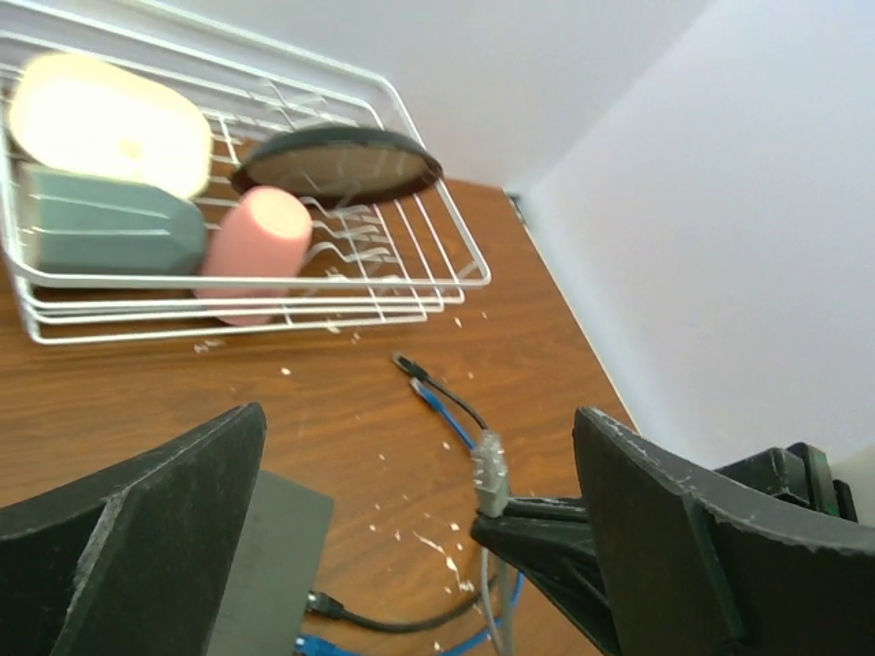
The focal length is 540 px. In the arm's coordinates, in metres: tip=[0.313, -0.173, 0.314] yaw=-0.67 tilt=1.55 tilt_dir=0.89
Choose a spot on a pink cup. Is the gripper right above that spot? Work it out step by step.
Pink cup: pixel (263, 239)
Spot straight below the gripper: (166, 624)
Error right in the image ≈ -0.032 m, ignoring height (the point only appears right of the landing spot because of the viewpoint)
Error up in the image ≈ 0.235 m
Image right, in the arm's axes = (cos(yaw), sin(yaw)) = (cos(-0.67), sin(-0.67)) = (0.784, -0.621)
Image up, in the arm's axes = (-sin(yaw), cos(yaw)) = (0.621, 0.784)
Move = error right × image right + error up × image up = -0.032 × (0.784, -0.621) + 0.235 × (0.621, 0.784) = (0.121, 0.204) m
New position = tip + move = (0.313, -0.173) + (0.121, 0.204) = (0.434, 0.031) m
Length of the move = √(0.121² + 0.204²) = 0.237 m
Lined up (within 0.02 m)? 0.237 ≥ 0.02, so no
